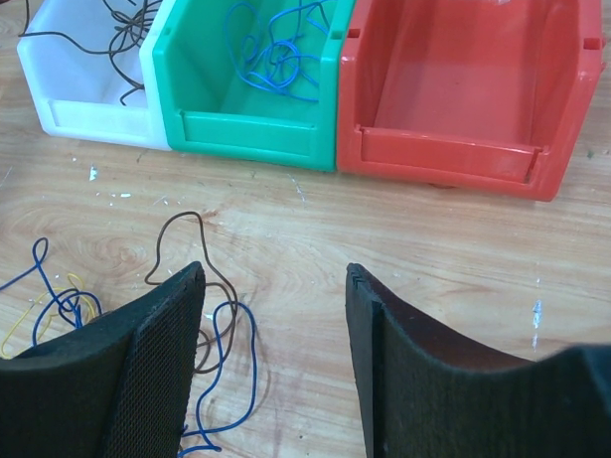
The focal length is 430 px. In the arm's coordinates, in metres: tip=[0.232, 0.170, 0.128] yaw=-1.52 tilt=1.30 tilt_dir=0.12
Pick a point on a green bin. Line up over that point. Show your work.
Green bin: at (253, 136)
Going straight down, the gripper lands at: (334, 331)
Gap right in the image ≈ -0.039 m
Gap up in the image ≈ 0.116 m
Image right, in the arm's axes = (cos(yaw), sin(yaw)) = (cos(-1.52), sin(-1.52)) = (0.051, -0.999)
Image up, in the arm's axes = (-sin(yaw), cos(yaw)) = (0.999, 0.051)
Move = gap right × image right + gap up × image up = -0.039 × (0.051, -0.999) + 0.116 × (0.999, 0.051) = (0.114, 0.045) m
New position = tip + move = (0.232, 0.170) + (0.114, 0.045) = (0.346, 0.215) m
Length of the move = √(0.114² + 0.045²) = 0.123 m
Lined up before moving (within 0.02 m)? 0.123 ≥ 0.02, so no
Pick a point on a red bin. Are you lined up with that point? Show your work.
Red bin: at (443, 152)
Going straight down, the gripper lands at: (334, 331)
Gap right in the image ≈ 0.071 m
Gap up in the image ≈ 0.085 m
Image right, in the arm's axes = (cos(yaw), sin(yaw)) = (cos(-1.52), sin(-1.52)) = (0.051, -0.999)
Image up, in the arm's axes = (-sin(yaw), cos(yaw)) = (0.999, 0.051)
Move = gap right × image right + gap up × image up = 0.071 × (0.051, -0.999) + 0.085 × (0.999, 0.051) = (0.089, -0.067) m
New position = tip + move = (0.232, 0.170) + (0.089, -0.067) = (0.321, 0.103) m
Length of the move = √(0.089² + (-0.067)²) = 0.111 m
Lined up (within 0.02 m)? 0.111 ≥ 0.02, so no
